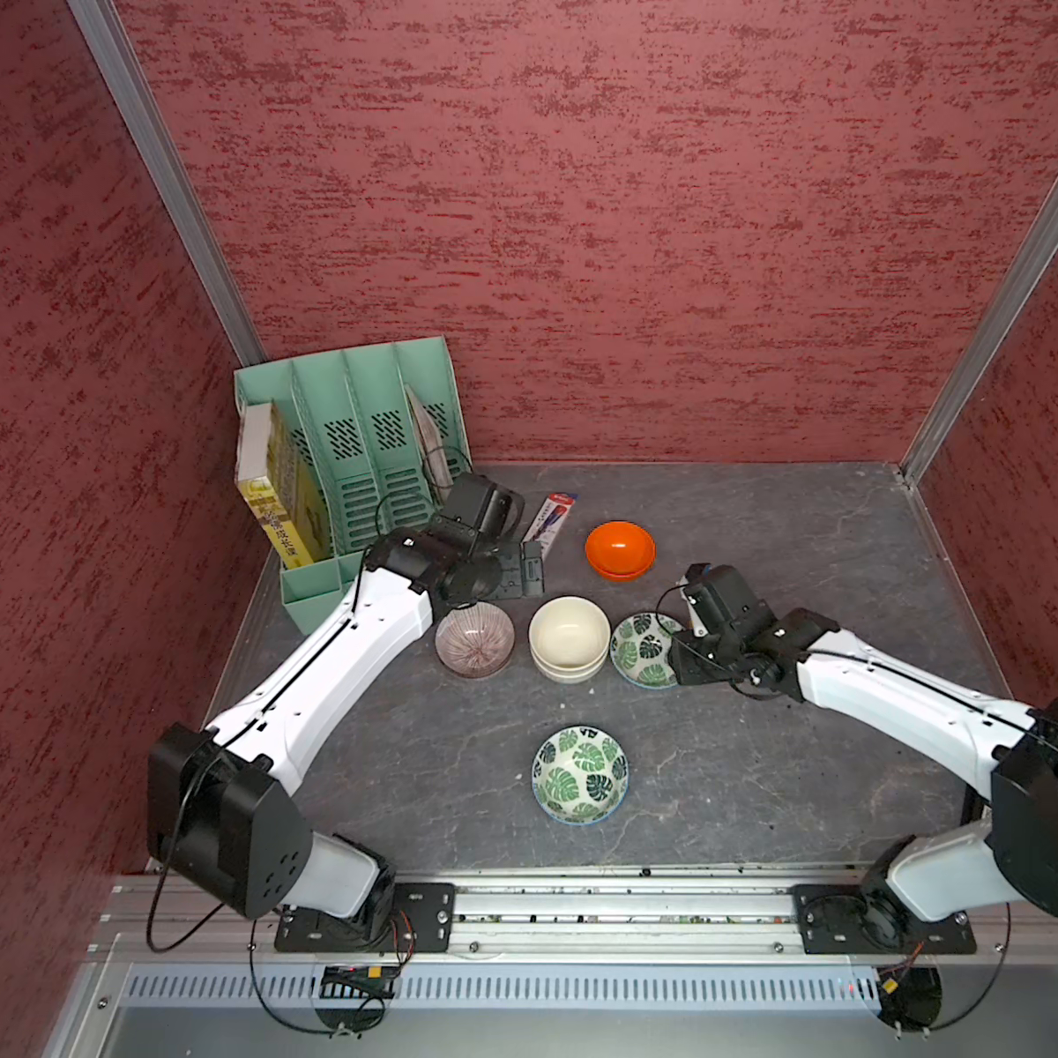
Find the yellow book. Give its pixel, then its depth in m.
(282, 483), 0.897 m
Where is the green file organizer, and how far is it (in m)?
(374, 425), 1.139 m
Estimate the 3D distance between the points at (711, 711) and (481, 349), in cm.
68.4
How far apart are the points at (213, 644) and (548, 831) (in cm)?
58.7
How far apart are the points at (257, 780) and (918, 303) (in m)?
1.078
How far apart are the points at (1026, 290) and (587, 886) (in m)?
1.052
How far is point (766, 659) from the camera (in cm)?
61.5
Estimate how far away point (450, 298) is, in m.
0.996
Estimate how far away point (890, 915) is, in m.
0.652
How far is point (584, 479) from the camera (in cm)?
122.0
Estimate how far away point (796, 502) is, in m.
1.187
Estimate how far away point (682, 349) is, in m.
1.069
